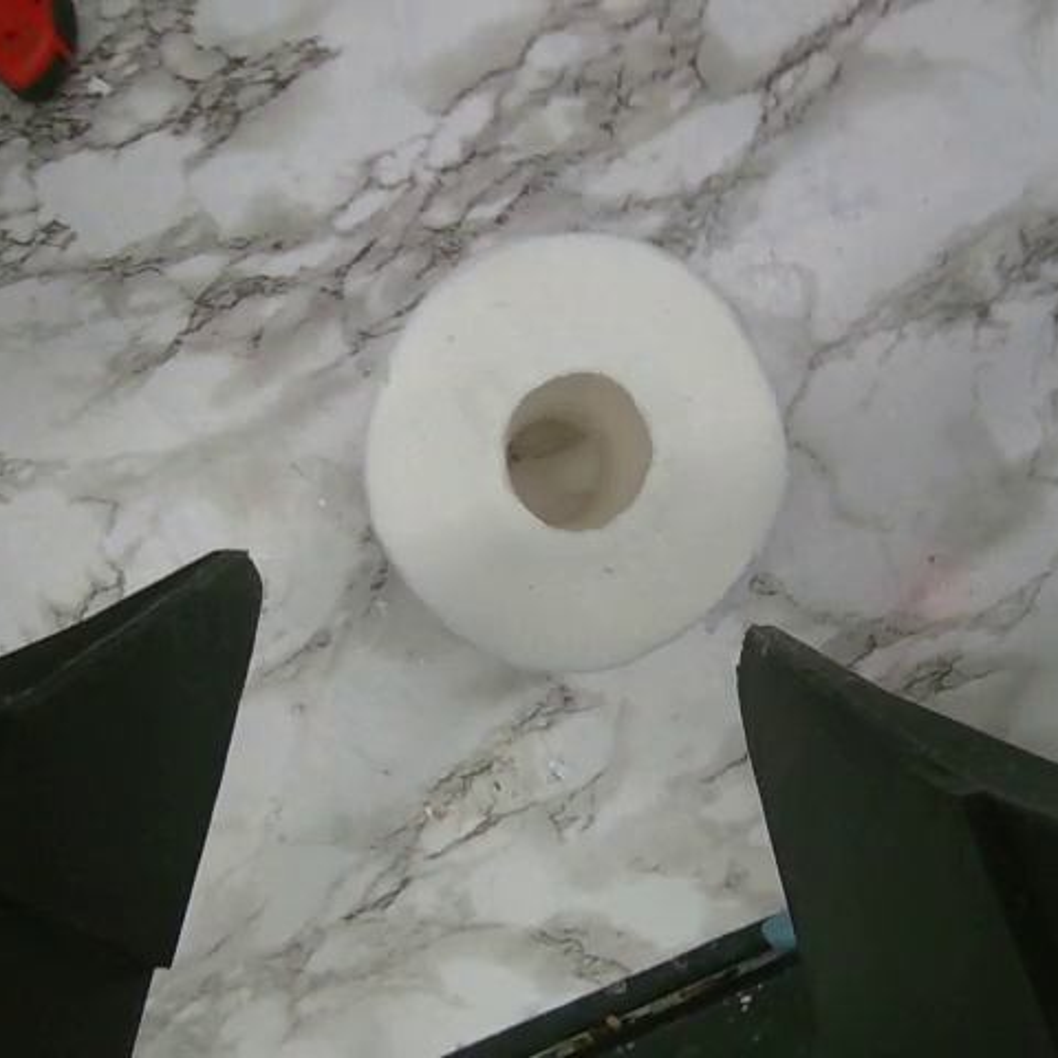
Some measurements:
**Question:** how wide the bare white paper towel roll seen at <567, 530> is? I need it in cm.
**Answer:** 10.7 centimeters or so.

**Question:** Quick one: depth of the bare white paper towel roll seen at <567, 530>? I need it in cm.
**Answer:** About 22.3 centimeters from the camera.

